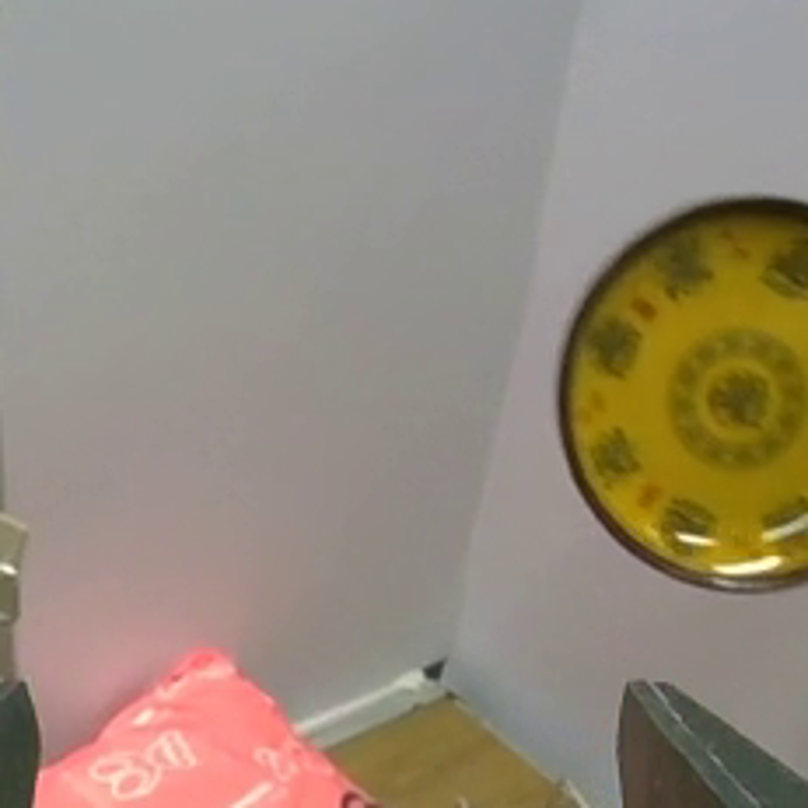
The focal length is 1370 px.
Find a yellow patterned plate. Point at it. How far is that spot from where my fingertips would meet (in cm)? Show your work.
Where the fingertips would meet: at (321, 717), depth: about 14.9 cm
Yellow patterned plate: at (746, 421), depth: about 53.6 cm
Forward = object depth - fingertip depth = 53.6 - 14.9 = 38.7 cm
Right of the fingertips: about 15.0 cm
Down from the fingertips: about -6.7 cm
Total distance = sqrt(forward^2 + right^2 + down^2) = sqrt(38.7^2 + 15.0^2 + (-6.7)^2) = 42.0 cm
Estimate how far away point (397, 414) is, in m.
0.966
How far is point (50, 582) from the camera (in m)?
0.827
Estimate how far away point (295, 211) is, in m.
0.812
